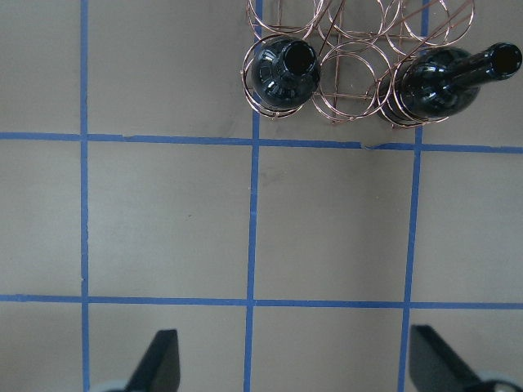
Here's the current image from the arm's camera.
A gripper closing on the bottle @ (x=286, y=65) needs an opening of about seven centimetres.
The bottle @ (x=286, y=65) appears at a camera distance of twenty-nine centimetres.
